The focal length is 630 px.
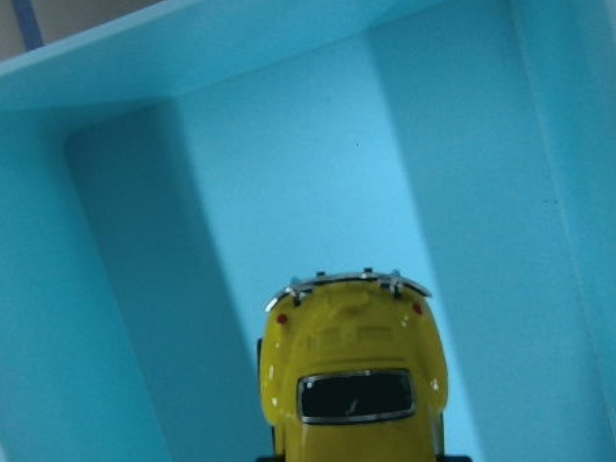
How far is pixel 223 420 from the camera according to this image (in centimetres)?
32.4

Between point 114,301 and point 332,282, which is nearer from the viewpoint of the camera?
point 332,282

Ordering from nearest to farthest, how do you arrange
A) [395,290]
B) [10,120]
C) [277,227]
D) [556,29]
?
1. [395,290]
2. [556,29]
3. [10,120]
4. [277,227]

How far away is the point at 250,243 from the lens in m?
0.309

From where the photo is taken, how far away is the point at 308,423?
146 millimetres

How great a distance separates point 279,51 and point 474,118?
91 mm

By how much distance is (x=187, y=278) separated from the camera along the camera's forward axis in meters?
0.317

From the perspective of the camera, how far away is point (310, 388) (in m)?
0.147

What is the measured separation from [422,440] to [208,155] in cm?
19.6

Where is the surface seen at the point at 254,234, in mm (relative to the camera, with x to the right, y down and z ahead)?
(-26, 2, 308)

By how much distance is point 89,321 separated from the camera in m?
0.303

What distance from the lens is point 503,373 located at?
29.5cm

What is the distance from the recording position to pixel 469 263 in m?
0.291

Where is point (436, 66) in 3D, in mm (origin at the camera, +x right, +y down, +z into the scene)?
(57, -73, 282)

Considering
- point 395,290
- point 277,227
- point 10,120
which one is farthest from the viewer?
point 277,227

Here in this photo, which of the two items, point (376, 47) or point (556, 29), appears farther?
point (376, 47)

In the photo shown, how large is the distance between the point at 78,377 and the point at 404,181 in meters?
0.174

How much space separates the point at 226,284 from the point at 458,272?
0.371 ft

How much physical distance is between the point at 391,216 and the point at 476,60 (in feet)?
0.254

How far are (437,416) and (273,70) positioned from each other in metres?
0.192

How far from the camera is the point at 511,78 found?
0.908ft

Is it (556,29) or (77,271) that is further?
(77,271)

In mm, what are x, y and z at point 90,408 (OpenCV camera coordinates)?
(-99, 81, 287)
